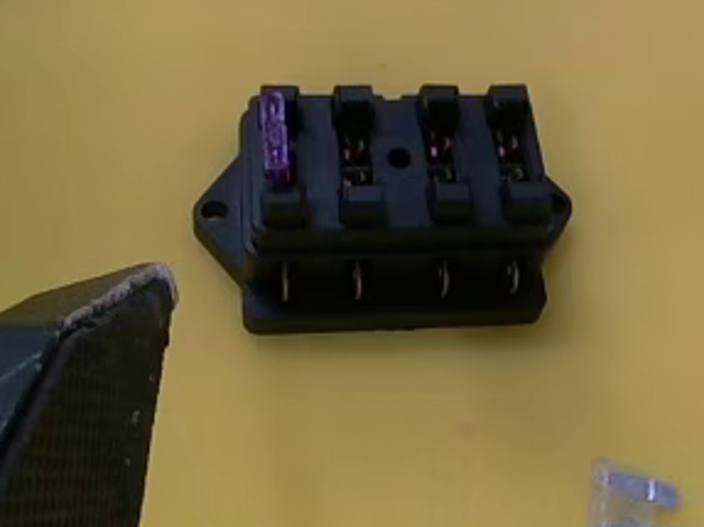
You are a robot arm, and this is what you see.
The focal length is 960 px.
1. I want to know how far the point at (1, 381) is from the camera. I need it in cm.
7.2
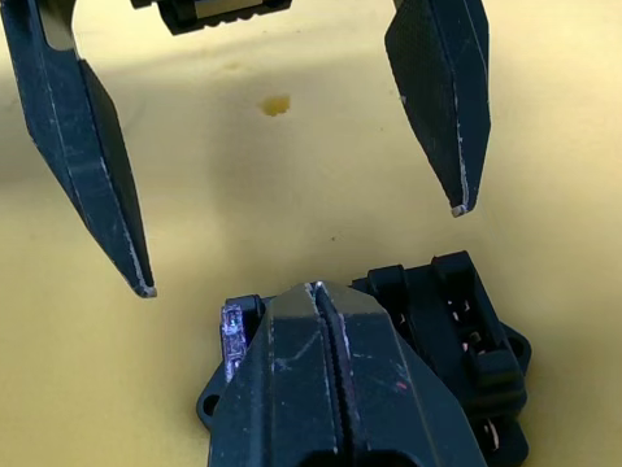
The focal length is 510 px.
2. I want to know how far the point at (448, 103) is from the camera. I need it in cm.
11.4
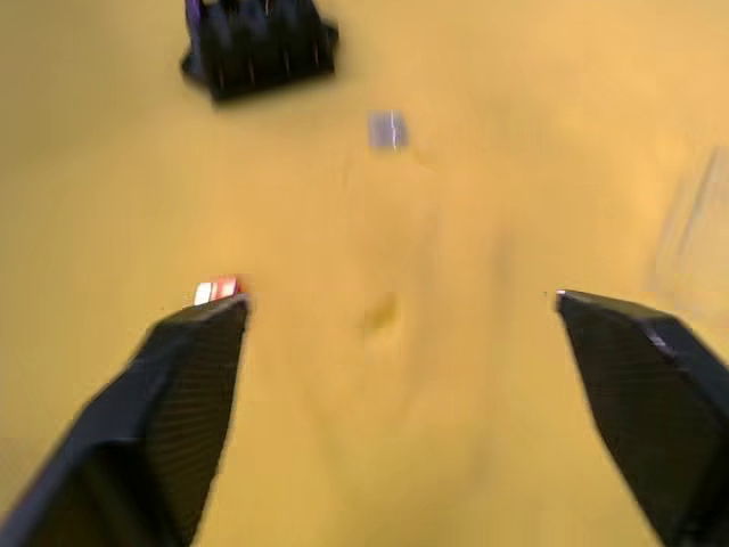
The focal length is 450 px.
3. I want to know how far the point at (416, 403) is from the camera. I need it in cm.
15.5
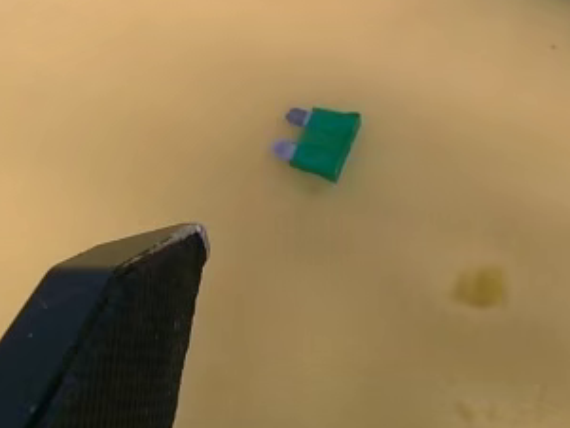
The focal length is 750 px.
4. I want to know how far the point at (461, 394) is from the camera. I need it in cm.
14.9
